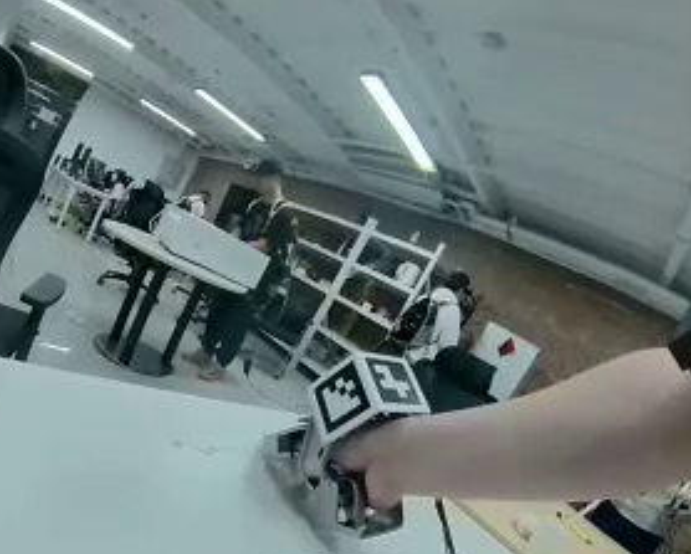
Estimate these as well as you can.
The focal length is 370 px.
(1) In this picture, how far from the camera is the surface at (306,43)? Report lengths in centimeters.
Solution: 344.1 cm.
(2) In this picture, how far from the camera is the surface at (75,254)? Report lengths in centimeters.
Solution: 394.4 cm.
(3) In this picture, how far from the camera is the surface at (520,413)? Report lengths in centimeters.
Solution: 24.7 cm.
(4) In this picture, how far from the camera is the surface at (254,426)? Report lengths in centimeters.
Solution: 49.2 cm.
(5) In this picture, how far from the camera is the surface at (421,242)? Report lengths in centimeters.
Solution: 463.7 cm.
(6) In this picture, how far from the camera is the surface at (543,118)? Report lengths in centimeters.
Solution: 267.7 cm.
